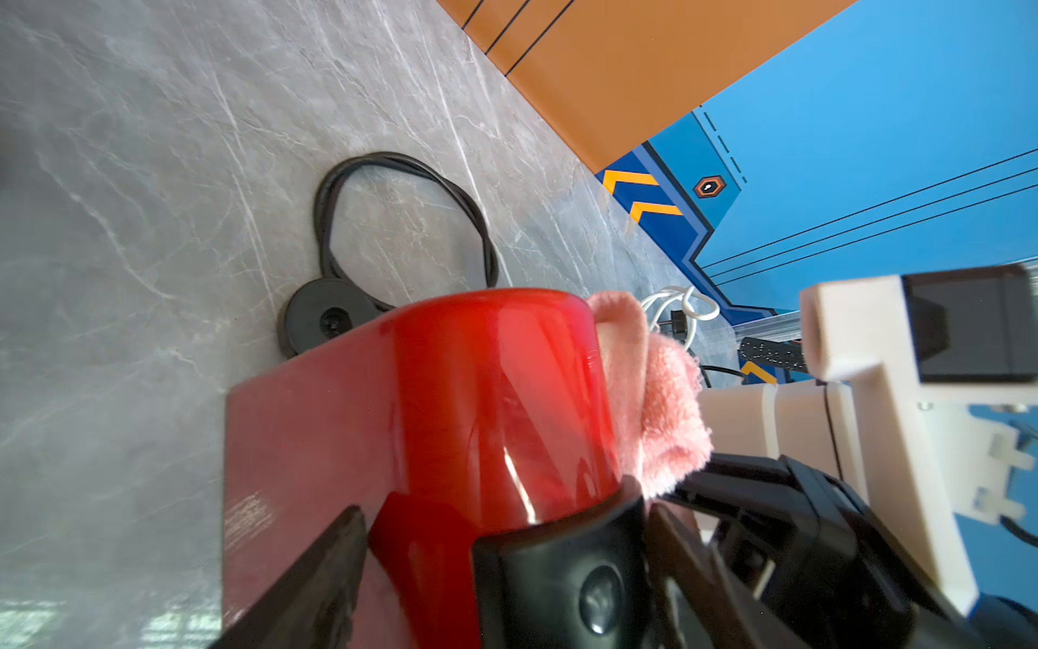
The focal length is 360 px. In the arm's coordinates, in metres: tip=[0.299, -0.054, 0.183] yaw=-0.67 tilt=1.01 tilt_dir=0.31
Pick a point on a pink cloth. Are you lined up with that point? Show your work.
Pink cloth: pixel (665, 447)
Spot straight below the gripper: (507, 524)
Error right in the image ≈ 0.057 m
Error up in the image ≈ 0.018 m
Image right, in the arm's axes = (cos(yaw), sin(yaw)) = (cos(-0.67), sin(-0.67)) = (0.784, -0.621)
Image up, in the arm's axes = (-sin(yaw), cos(yaw)) = (0.621, 0.784)
Move = error right · image right + error up · image up = 0.057 · (0.784, -0.621) + 0.018 · (0.621, 0.784) = (0.056, -0.021) m
Goal = tip + move = (0.299, -0.054) + (0.056, -0.021) = (0.355, -0.075) m
Distance to move = √(0.056² + (-0.021)²) = 0.060 m
Lined up (within 0.02 m)? 0.060 ≥ 0.02, so no
